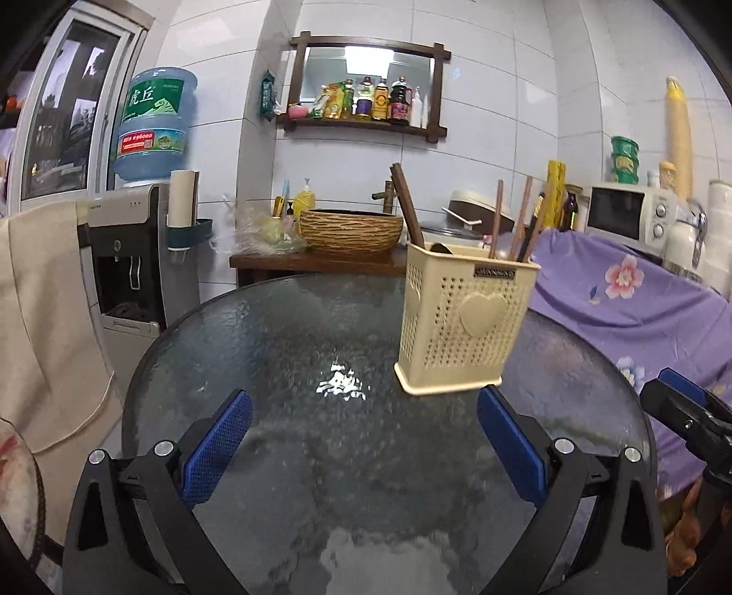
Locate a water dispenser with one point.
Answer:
(128, 256)

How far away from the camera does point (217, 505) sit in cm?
14.5

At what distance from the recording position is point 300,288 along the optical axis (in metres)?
0.607

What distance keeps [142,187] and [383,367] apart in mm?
781

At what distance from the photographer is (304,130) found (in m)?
1.093

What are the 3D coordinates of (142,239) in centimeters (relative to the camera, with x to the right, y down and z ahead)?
(-62.7, -19.4, 58.8)

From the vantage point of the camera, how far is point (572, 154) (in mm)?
995

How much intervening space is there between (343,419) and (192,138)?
1.041 meters

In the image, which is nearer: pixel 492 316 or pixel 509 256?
pixel 492 316

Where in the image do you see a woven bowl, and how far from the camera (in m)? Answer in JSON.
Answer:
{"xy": [350, 231], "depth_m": 0.863}

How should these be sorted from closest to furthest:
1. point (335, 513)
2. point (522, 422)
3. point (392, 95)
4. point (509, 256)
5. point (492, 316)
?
point (522, 422) → point (335, 513) → point (492, 316) → point (509, 256) → point (392, 95)

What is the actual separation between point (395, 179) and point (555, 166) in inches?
50.65

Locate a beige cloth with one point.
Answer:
(51, 298)

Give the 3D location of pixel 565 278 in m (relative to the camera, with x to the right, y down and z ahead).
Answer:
(0.715, -0.107, 0.813)

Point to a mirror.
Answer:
(328, 67)

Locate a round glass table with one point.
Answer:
(256, 348)

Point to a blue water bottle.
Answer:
(153, 124)

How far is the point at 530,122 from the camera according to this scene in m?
1.061

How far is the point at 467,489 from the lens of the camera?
0.182 meters

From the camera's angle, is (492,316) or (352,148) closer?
(492,316)

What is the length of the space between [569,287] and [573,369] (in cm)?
56.7

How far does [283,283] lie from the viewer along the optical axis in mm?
623

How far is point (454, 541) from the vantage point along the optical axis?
0.137 m
